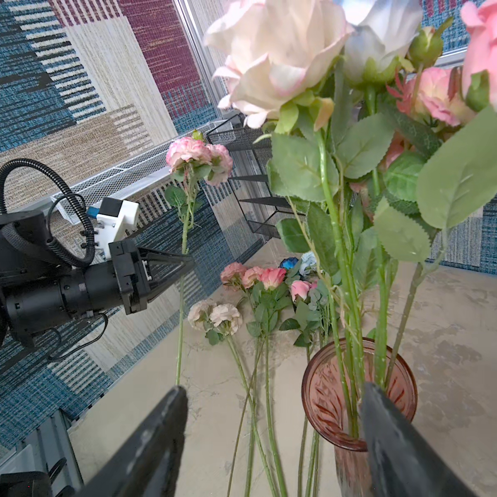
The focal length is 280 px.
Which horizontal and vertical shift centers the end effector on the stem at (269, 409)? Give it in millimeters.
Left by 12 millimeters; down by 369 millimeters.
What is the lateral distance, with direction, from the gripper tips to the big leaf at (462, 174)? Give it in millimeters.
Right by 112 millimeters.
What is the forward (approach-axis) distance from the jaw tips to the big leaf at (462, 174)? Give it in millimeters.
106 millimeters.
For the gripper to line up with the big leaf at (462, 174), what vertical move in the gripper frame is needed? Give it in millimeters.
Up by 49 millimeters.
